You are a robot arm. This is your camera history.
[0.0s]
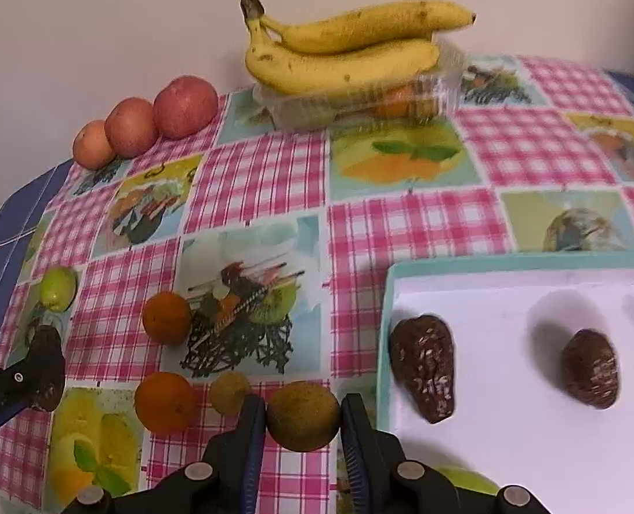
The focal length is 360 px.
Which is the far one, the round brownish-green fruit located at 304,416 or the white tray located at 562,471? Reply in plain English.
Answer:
In this photo, of the round brownish-green fruit located at 304,416 and the white tray located at 562,471, the more distant one is the white tray.
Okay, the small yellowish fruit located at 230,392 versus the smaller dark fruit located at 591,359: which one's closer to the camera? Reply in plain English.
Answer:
In the depth comparison of the small yellowish fruit located at 230,392 and the smaller dark fruit located at 591,359, the closer one is the smaller dark fruit.
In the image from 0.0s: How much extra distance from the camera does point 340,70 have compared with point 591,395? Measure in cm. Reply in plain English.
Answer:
How much farther point 340,70 is than point 591,395 from the camera: 13.4 cm.
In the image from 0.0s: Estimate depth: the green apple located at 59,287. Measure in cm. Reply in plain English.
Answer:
The camera is separated from the green apple located at 59,287 by 27.2 cm.
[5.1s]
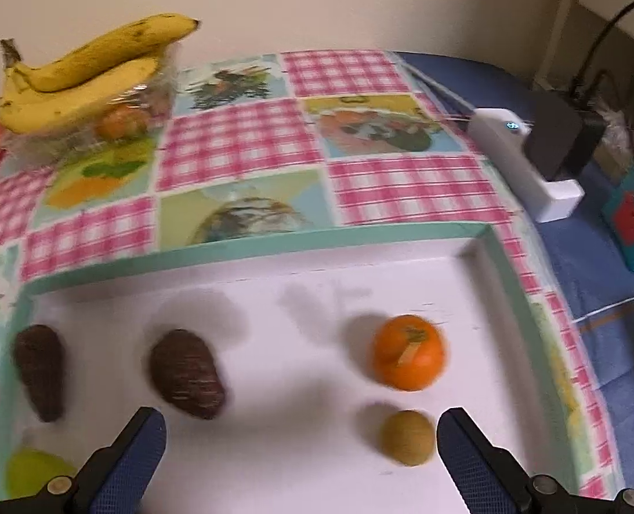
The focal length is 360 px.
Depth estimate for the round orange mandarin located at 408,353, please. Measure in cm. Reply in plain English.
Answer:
The round orange mandarin located at 408,353 has a depth from the camera of 14.7 cm.
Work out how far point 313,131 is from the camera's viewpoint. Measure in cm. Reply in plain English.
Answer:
The distance from the camera to point 313,131 is 28.1 cm.
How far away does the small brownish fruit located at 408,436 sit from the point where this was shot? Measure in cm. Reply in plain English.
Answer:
Judging by eye, the small brownish fruit located at 408,436 is 13.4 cm from the camera.
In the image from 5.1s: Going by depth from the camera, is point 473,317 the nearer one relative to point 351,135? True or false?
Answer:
true
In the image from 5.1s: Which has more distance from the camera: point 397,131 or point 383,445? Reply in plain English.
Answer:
Of the two, point 383,445 and point 397,131, the farther is point 397,131.
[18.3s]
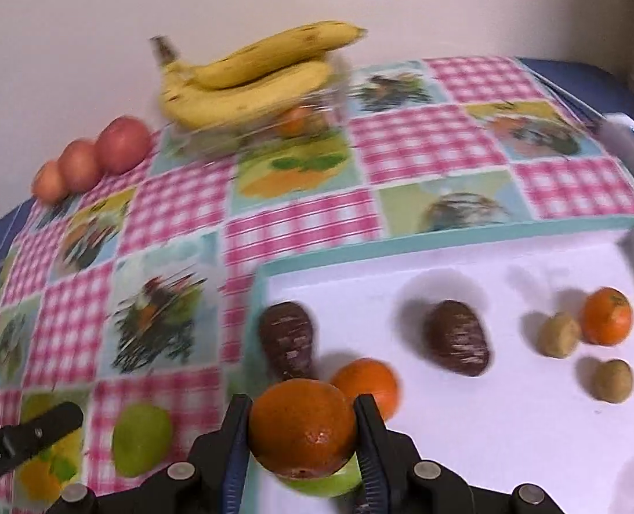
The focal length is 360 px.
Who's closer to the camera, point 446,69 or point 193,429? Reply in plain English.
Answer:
Of point 446,69 and point 193,429, the lower depth value goes to point 193,429.
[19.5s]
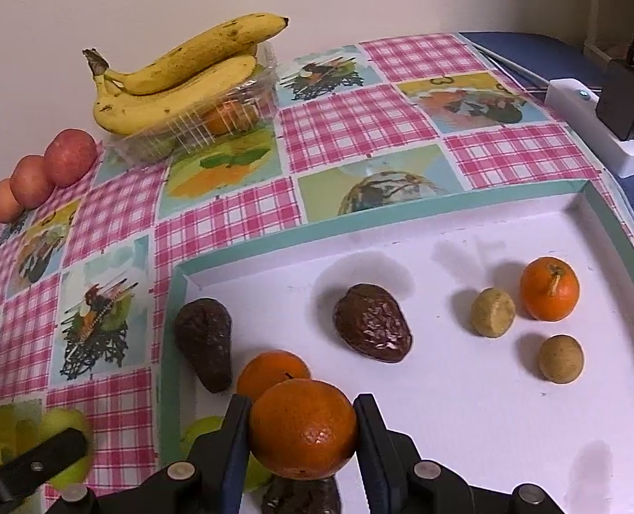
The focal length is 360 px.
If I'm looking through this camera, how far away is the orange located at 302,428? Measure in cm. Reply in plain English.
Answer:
The z-distance from the camera to the orange located at 302,428 is 9.8 cm.
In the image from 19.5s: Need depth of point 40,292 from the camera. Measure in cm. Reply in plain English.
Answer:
The distance from the camera to point 40,292 comes out to 29.3 cm.
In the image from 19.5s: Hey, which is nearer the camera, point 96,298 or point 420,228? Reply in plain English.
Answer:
Checking point 96,298 against point 420,228, the one with less depth is point 420,228.
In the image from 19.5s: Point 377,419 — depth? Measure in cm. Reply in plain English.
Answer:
Judging by eye, point 377,419 is 10.1 cm from the camera.
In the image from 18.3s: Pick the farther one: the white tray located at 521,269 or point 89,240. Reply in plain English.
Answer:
Of the two, the white tray located at 521,269 and point 89,240, the farther is point 89,240.
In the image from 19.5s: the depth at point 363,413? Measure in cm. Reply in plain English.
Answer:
Judging by eye, point 363,413 is 10.7 cm from the camera.
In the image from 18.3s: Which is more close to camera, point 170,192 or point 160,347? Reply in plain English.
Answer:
Comparing point 170,192 and point 160,347, the smaller distance from the camera belongs to point 160,347.
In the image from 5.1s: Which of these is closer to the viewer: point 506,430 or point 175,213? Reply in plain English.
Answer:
Of point 506,430 and point 175,213, the camera is closer to point 506,430.
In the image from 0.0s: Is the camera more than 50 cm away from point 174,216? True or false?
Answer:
false
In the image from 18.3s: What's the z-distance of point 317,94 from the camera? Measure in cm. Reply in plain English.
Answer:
The distance from the camera to point 317,94 is 31.0 cm.
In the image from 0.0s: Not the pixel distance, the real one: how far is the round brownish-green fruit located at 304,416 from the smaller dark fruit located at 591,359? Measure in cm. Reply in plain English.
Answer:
The actual distance between the round brownish-green fruit located at 304,416 and the smaller dark fruit located at 591,359 is close to 14.9 cm.
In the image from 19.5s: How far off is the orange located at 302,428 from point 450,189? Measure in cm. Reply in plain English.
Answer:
In the real scene, point 450,189 and the orange located at 302,428 are separated by 20.4 cm, point to point.
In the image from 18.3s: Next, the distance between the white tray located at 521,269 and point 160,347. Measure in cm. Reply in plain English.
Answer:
The 3D distance between the white tray located at 521,269 and point 160,347 comes to 27.1 cm.
